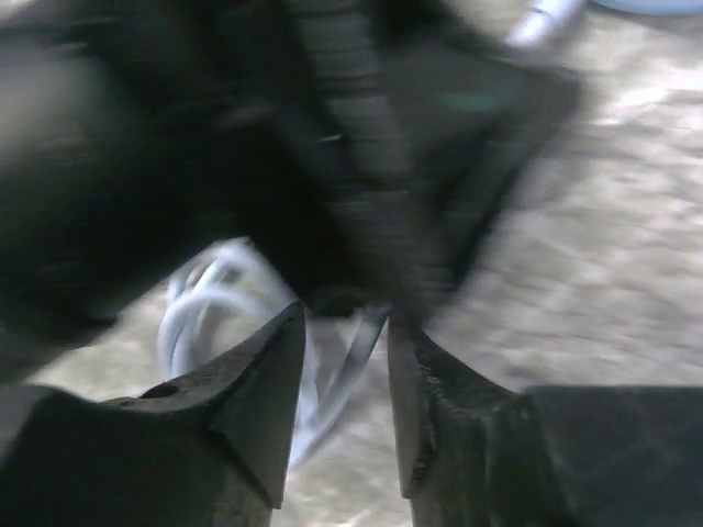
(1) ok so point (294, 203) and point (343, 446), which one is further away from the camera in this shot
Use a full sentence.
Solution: Checking point (294, 203) against point (343, 446), the farther from the camera turns out to be point (343, 446).
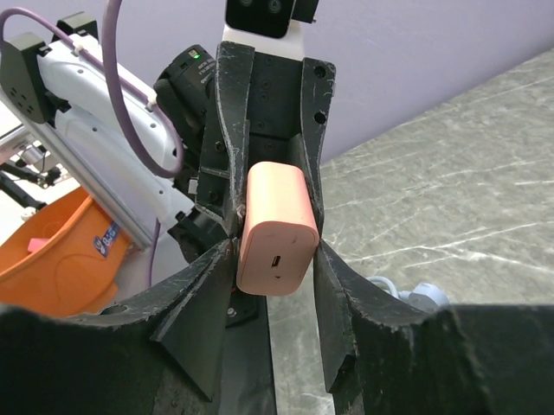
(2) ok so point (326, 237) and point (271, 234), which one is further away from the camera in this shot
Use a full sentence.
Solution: Checking point (326, 237) against point (271, 234), the farther from the camera turns out to be point (326, 237).
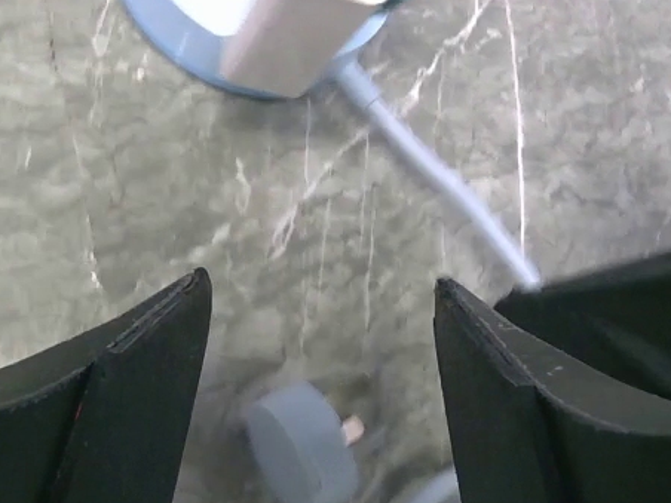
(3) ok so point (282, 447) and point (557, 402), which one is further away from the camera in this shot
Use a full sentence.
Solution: Checking point (282, 447) against point (557, 402), the farther from the camera turns out to be point (282, 447).
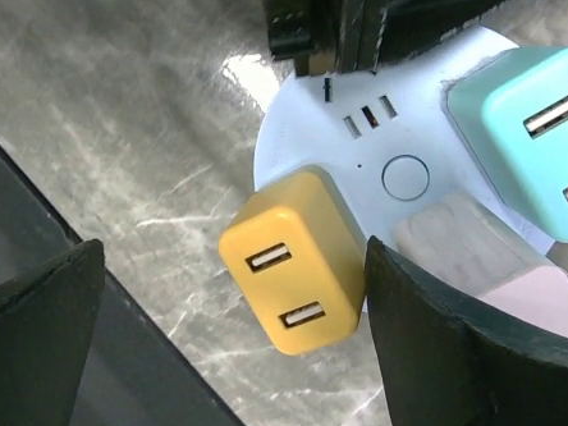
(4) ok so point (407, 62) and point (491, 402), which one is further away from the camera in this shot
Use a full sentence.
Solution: Checking point (407, 62) against point (491, 402), the farther from the camera turns out to be point (407, 62).
